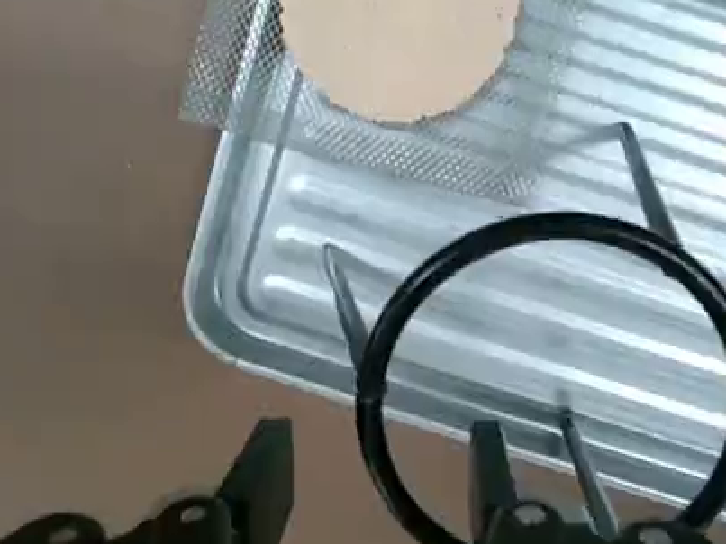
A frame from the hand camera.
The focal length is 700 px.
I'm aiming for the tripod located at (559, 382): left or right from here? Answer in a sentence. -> Relative to the gripper, the tripod located at (559, 382) is on the right.
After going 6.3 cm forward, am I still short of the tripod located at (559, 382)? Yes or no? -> yes
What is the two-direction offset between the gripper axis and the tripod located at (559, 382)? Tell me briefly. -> Go 6.0 cm to the right and 2.3 cm down.
